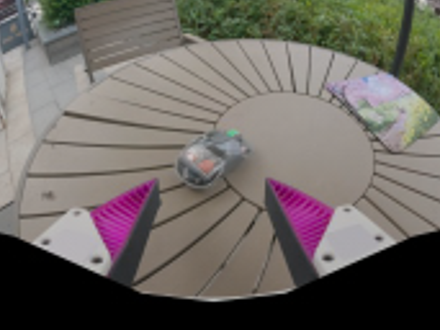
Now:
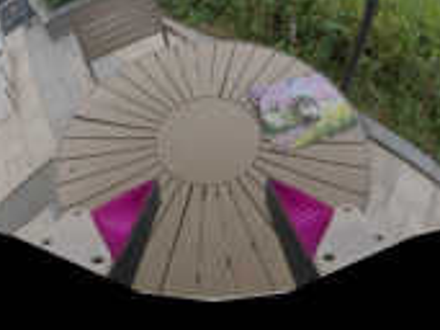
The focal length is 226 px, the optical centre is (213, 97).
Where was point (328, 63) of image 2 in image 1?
hidden
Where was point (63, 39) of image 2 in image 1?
[61, 63]
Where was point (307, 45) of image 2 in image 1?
hidden
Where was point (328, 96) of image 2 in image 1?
[404, 93]
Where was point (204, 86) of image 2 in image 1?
[268, 80]
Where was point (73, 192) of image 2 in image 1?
hidden
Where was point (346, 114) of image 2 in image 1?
[427, 109]
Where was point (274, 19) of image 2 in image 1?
hidden
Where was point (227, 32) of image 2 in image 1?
hidden
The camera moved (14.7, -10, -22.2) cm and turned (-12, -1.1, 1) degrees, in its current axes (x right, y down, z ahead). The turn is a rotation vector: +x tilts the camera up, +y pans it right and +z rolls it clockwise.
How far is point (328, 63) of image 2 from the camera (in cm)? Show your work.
Match in image 1: hidden, so can't triangulate
Estimated depth ≈ 170.2 cm
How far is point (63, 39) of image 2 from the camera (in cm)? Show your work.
Match in image 1: (61, 63)
Lens distortion: too large to triangulate
Estimated depth ≈ 252.8 cm
